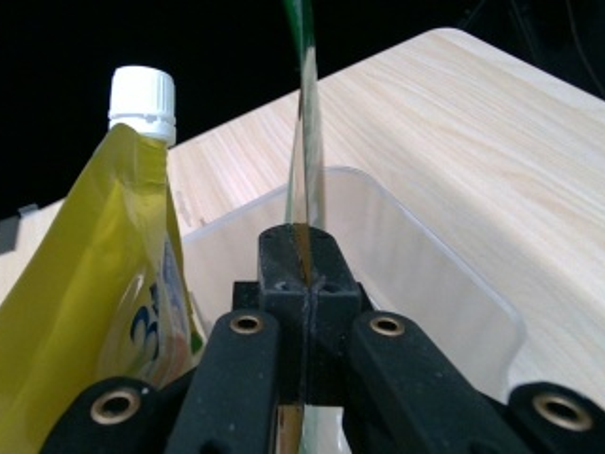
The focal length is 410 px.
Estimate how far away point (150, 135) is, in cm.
12.3
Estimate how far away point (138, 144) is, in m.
0.096
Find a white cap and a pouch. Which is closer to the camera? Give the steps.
White cap: pixel (142, 97), depth ≈ 12.2 cm
Pouch: pixel (78, 320), depth ≈ 6.6 cm
Comparison: 6.6 < 12.2
Closer to the camera: pouch
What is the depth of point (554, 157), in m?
0.313
